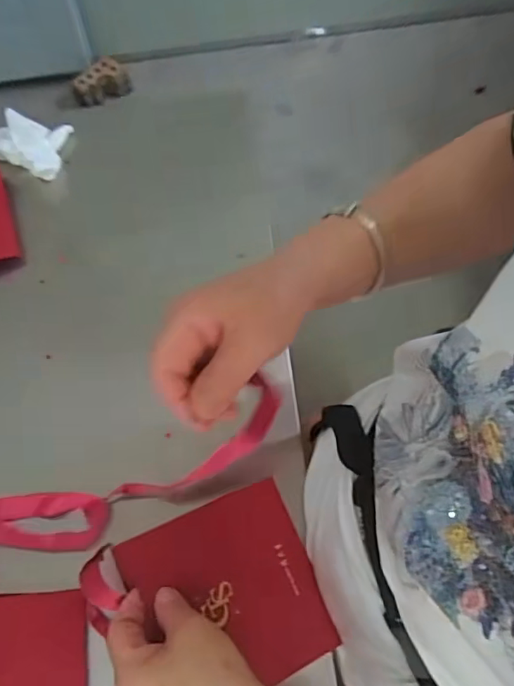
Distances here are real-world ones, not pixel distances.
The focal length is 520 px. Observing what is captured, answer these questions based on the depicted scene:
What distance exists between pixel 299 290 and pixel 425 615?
0.187 m

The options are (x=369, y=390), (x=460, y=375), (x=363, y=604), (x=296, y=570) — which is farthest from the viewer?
(x=369, y=390)

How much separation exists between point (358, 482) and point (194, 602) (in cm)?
14.3

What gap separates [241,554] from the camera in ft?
1.242

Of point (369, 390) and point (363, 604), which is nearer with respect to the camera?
point (363, 604)

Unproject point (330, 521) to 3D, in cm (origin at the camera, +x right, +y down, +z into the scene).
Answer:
(5.4, 13.7, 37.8)

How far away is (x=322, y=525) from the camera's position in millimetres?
388

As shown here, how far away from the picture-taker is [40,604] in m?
0.379

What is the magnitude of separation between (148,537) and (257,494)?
0.309 ft

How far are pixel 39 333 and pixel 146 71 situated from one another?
5.493ft

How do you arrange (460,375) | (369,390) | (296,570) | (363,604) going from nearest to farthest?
(460,375), (363,604), (296,570), (369,390)

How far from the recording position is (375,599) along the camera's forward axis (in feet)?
1.059

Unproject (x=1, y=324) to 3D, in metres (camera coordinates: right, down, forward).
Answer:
(-0.263, -0.013, 0.521)

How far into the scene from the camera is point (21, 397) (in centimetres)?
48.6

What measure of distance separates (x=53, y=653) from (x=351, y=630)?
0.230 meters

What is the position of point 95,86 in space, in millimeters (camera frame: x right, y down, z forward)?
(-553, -828, 1861)

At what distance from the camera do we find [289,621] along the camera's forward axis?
37.0 centimetres

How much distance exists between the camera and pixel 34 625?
1.211 ft

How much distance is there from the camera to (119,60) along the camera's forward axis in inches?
75.13

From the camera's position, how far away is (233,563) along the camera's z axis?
0.372m

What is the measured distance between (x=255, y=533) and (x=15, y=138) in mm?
523

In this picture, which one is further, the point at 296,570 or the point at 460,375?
the point at 296,570
